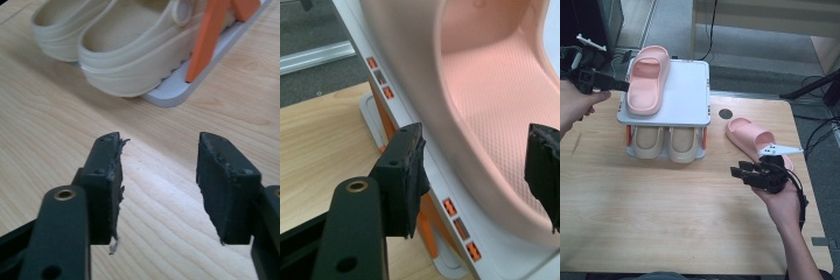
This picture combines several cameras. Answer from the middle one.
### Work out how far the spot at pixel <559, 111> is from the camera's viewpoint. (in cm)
14.5 cm.

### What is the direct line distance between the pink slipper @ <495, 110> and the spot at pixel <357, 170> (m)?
0.226 m.

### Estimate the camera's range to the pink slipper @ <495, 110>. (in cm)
13.9 cm.

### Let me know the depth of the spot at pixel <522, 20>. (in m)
0.162 m.

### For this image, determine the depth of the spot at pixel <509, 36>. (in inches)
6.6 in.

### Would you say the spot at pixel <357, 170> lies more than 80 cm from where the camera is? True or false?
False.

